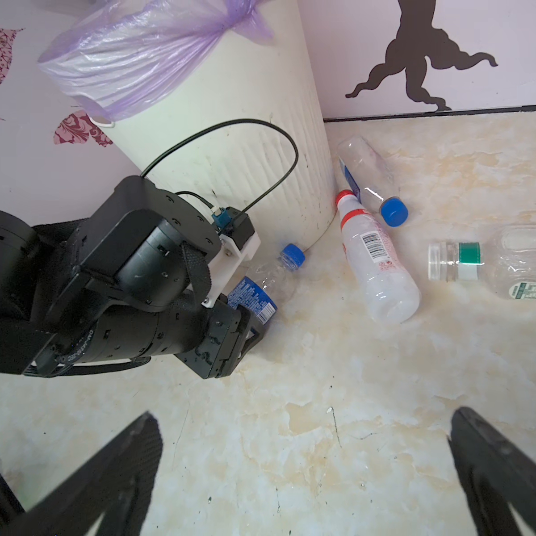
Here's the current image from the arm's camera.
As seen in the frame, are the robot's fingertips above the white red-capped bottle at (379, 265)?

no

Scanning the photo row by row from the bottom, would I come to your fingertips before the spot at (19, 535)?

no

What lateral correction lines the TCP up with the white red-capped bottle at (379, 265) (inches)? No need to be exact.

right: 3 in

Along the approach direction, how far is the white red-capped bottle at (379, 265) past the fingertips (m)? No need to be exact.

about 0.21 m

